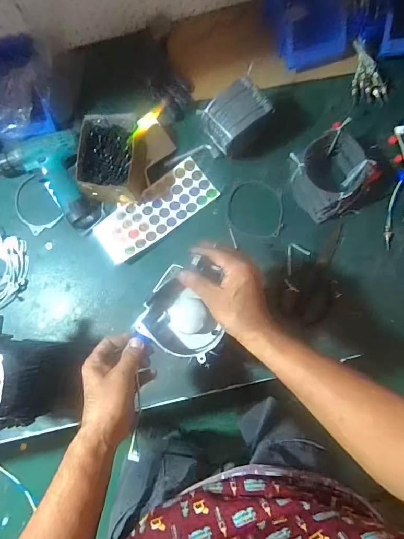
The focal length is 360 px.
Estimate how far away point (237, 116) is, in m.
0.621
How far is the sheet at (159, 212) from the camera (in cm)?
71.6
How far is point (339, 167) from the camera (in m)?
0.631
